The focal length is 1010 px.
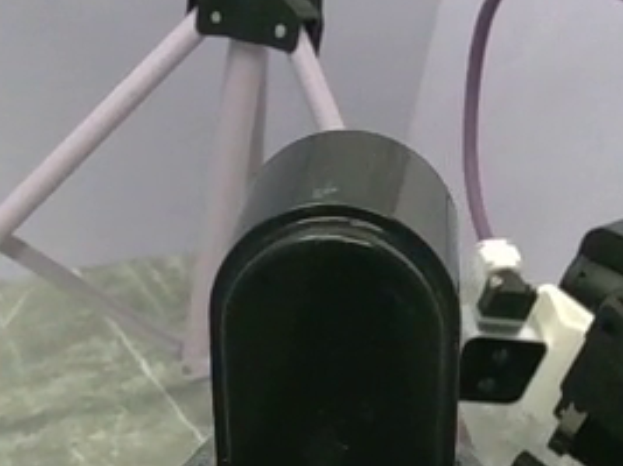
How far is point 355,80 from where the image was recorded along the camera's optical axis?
3.065 feet

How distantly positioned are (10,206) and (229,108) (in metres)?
0.120

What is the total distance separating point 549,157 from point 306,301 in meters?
0.820

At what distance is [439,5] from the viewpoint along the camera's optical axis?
970 millimetres

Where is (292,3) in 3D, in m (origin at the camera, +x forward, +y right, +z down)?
(0.513, -0.008, -0.111)

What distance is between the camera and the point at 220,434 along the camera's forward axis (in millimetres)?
113

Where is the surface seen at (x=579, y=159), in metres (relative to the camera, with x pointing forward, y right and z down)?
(0.874, 0.235, -0.063)

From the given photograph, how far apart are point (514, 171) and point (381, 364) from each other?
2.751 ft

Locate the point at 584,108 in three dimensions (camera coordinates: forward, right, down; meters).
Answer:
(0.867, 0.236, -0.106)

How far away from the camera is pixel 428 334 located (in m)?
0.108

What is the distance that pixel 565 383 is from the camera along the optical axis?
1.393ft

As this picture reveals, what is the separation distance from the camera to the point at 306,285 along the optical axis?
0.350ft

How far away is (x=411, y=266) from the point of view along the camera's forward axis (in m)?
0.107

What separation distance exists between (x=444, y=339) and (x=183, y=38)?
0.423 metres

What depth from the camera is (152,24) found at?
30.09 inches

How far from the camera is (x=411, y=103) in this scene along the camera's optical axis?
1.003 metres

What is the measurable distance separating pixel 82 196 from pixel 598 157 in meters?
0.427
